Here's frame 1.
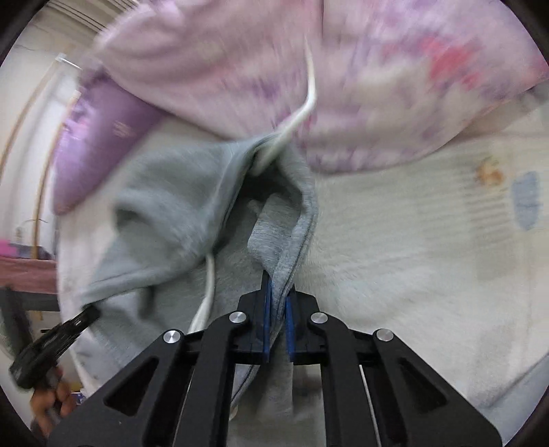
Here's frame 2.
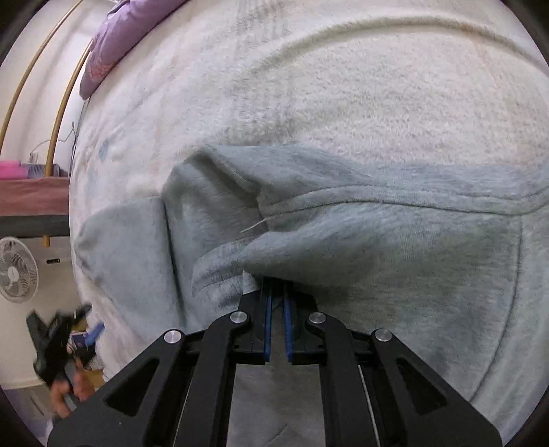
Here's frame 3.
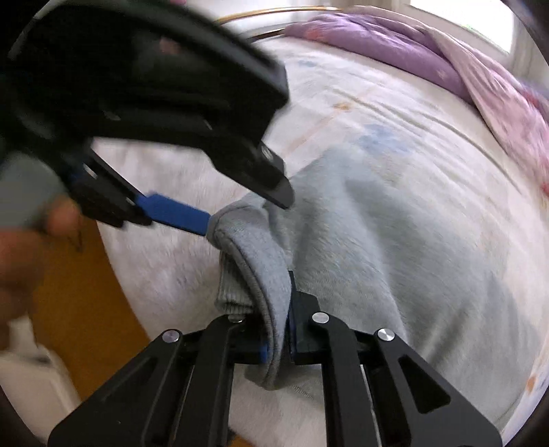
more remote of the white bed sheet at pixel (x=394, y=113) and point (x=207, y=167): white bed sheet at pixel (x=394, y=113)
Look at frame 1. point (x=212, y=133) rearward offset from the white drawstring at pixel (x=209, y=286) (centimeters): 9.2
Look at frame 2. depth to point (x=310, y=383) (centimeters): 12.0
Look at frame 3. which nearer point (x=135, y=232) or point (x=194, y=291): point (x=194, y=291)
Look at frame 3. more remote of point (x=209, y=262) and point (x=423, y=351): point (x=209, y=262)
